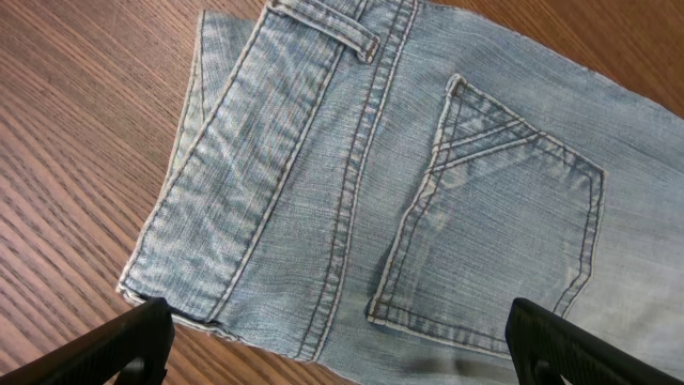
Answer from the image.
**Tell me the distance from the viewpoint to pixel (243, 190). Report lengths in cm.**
Somewhere near 18.7 cm.

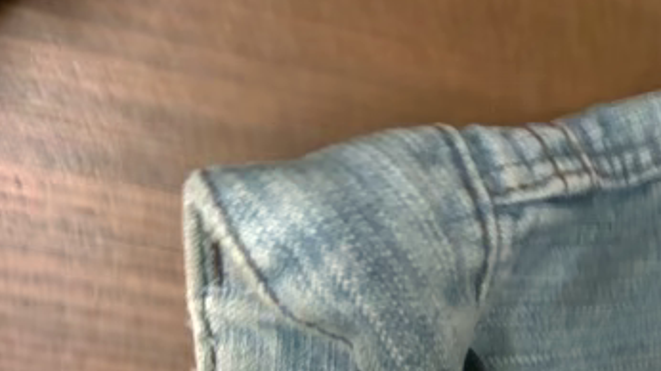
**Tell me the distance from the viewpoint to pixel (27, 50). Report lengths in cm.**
Somewhere near 11.5 cm.

